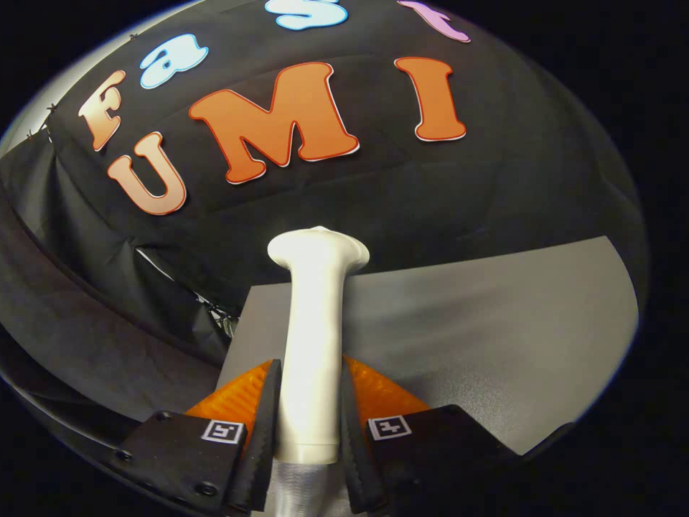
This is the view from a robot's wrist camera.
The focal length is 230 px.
between the black cloth wall seen at (415,194) and the grey table seen at (488,322) which is further from camera
a) the grey table
b) the black cloth wall
b)
Which sits in front relative to the camera, the white garment steamer seen at (311,322) or the spot at (321,377)?
a) the white garment steamer seen at (311,322)
b) the spot at (321,377)
b)
Is the spot at (453,238) nearer than 81 inches to the camera or not?
a) Yes
b) No
a)
Estimate how far the black cloth wall seen at (415,194) lies from the white garment steamer seen at (311,322) in the physical scene.
a) 27.8 inches
b) 45.6 inches
a)
How far is the spot at (454,328) from me, looking through this camera?
a) 1.8 inches
b) 13.8 inches
c) 6.9 inches
d) 3.5 inches
c)
Range to the spot at (428,161)?
a) 39.5 inches
b) 25.6 inches
b)
